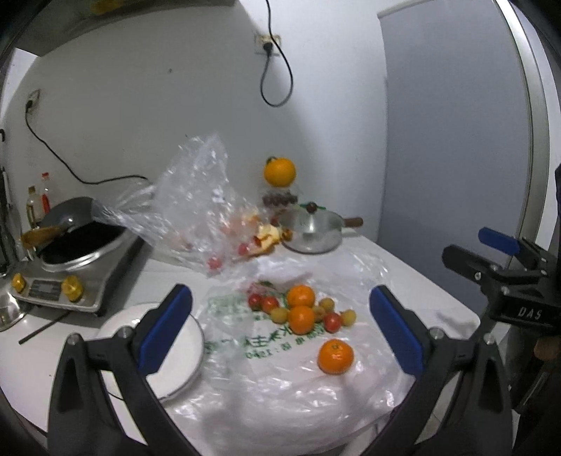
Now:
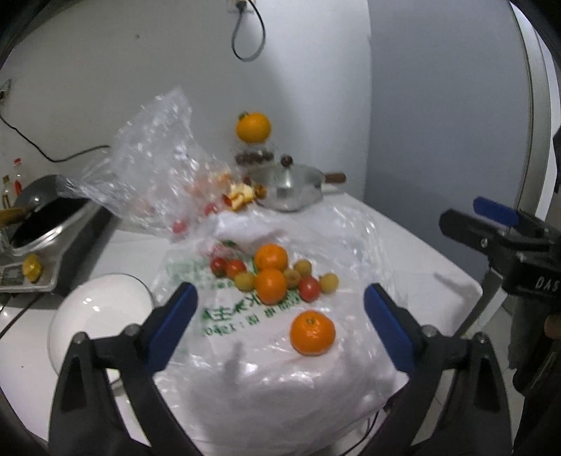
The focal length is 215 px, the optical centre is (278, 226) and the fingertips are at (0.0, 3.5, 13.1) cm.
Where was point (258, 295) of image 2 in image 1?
[290, 326]
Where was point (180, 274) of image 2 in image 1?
[219, 307]
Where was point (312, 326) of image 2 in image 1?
[336, 350]
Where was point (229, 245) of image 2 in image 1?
[266, 284]
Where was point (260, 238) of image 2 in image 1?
[292, 279]
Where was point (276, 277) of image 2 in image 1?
[307, 312]
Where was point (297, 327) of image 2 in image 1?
[323, 351]
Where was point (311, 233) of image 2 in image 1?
[332, 275]
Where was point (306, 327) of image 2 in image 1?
[331, 351]
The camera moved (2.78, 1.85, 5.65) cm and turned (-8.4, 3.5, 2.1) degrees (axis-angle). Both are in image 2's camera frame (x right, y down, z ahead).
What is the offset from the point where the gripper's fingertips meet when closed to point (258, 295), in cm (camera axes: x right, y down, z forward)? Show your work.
Same point in image 1: (290, 326)
Lens distortion: too large to triangulate
Depth ≈ 24.0 cm
Right of the camera ≈ -2.4 cm
Down from the camera ≈ 8.0 cm
Offset = (right, down, depth) − fingertips = (-2.4, 8.0, 24.0) − (0.0, 3.5, 13.1) = (-2.4, 4.5, 10.9) cm
Between the fingers? no
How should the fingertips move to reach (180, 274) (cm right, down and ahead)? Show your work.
Same point in image 1: (219, 307)
Lens distortion: too large to triangulate
Depth ≈ 27.3 cm
Right of the camera ≈ -13.8 cm
Down from the camera ≈ 6.6 cm
Offset = (right, down, depth) − fingertips = (-13.8, 6.6, 27.3) − (0.0, 3.5, 13.1) = (-13.8, 3.1, 14.2) cm
Between the fingers? no
